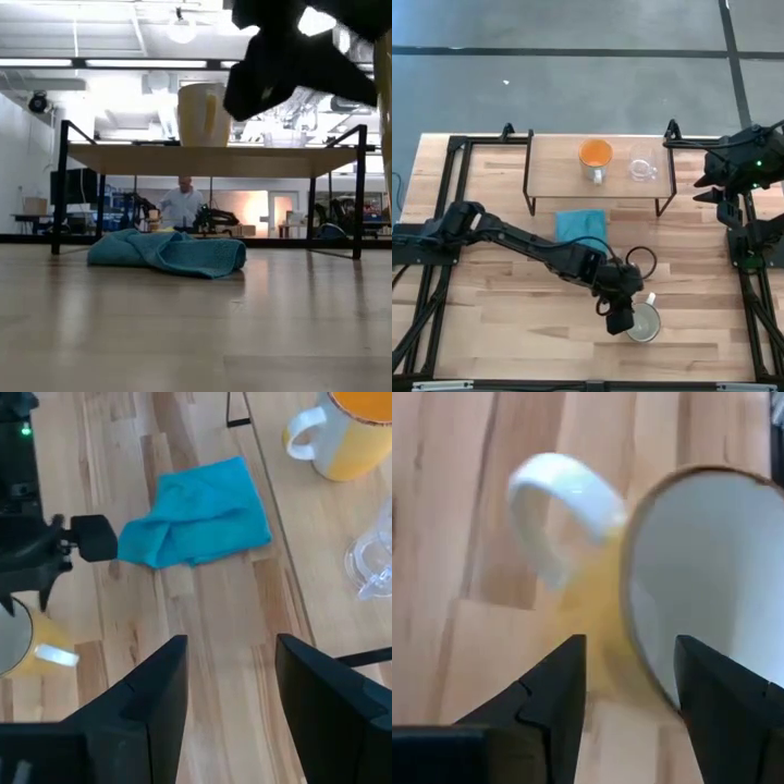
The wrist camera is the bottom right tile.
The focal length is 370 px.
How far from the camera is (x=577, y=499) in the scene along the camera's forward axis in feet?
0.39

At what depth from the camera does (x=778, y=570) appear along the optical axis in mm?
136

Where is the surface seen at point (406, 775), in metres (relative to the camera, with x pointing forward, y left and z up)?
(0.037, 0.018, -0.018)

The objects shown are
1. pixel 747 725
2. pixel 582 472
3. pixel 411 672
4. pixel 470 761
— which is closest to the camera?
pixel 470 761

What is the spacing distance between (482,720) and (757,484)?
0.12 m

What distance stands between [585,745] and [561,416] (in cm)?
20.6

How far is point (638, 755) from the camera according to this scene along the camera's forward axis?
215 millimetres

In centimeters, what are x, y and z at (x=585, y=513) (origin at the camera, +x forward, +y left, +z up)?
(12.1, 0.1, 2.4)

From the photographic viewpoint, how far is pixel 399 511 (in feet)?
0.65

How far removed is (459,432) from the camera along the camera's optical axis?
218mm

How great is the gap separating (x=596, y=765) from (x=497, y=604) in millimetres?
105

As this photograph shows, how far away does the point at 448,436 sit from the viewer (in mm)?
215

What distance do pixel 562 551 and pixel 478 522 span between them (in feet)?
0.17

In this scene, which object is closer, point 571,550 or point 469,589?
point 469,589

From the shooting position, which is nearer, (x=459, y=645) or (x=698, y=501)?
(x=698, y=501)

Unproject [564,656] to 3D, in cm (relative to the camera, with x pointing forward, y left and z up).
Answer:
(8.8, 0.6, -1.6)

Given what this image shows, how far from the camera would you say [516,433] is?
9.08 inches

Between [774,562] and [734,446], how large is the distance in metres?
0.20

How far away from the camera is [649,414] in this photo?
27.3cm

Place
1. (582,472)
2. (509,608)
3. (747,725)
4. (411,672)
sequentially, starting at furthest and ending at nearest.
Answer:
(509,608) → (411,672) → (582,472) → (747,725)

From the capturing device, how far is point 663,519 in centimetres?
12.1

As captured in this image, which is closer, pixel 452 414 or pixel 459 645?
pixel 459 645

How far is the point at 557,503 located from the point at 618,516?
0.12 m
